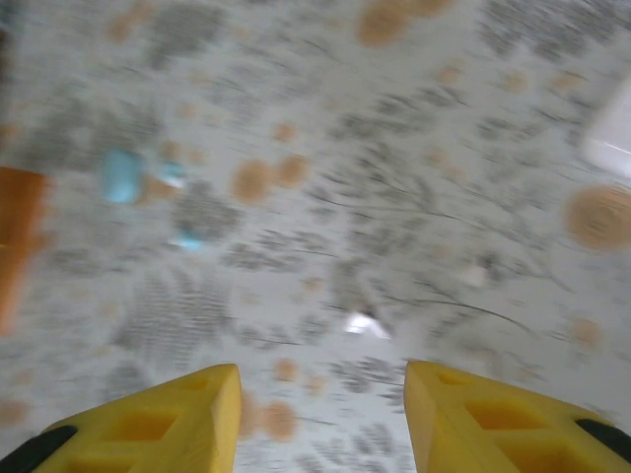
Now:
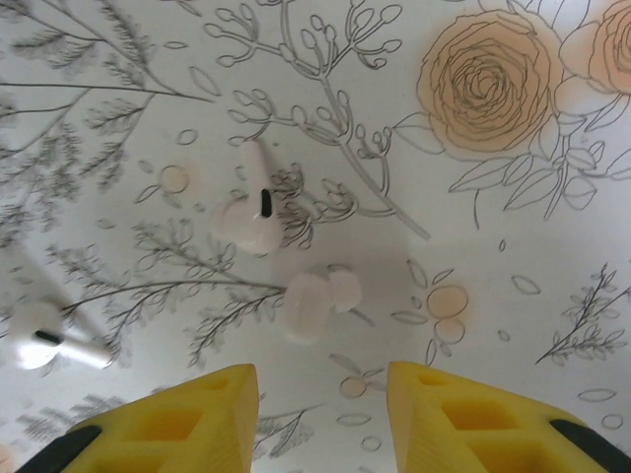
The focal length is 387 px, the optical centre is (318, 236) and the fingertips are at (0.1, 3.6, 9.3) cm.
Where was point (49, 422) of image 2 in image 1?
[344, 367]
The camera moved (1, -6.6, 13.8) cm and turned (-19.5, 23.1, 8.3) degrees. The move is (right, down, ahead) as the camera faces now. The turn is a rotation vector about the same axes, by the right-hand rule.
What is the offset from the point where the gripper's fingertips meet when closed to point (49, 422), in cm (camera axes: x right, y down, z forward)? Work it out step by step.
Match in image 1: (344, 367)
Lens distortion: small
Corrected for the turn = (344, 367) rotated by (19.5, -23.1, -8.3) degrees = (194, 239)
Disparity in y = 239 − 422 = -183 px
Pixels from centre = 239 − 236 = 3 px
Depth = (focal length × move down − pixels from centre × move ahead) / disparity = (387 × (-6.6) − 3 × 13.8) / (-183) = (-2554.2 − 41.4) / (-183) = -2595.6 / (-183) = 14.2 cm
Right of the camera = (x − centre x) × depth / focal length = (49 − 318) × 14.2 / 387 = -9.9 cm
Down from the camera = (y − centre y) × depth / focal length = (422 − 236) × 14.2 / 387 = 6.8 cm
From the fingertips = (right, down, depth) − fingertips = (-9.9, 6.8, 14.2) − (0.1, 3.6, 9.3) = (-10.0, 3.2, 4.9) cm
If I closed now, would that point be between the fingertips? no
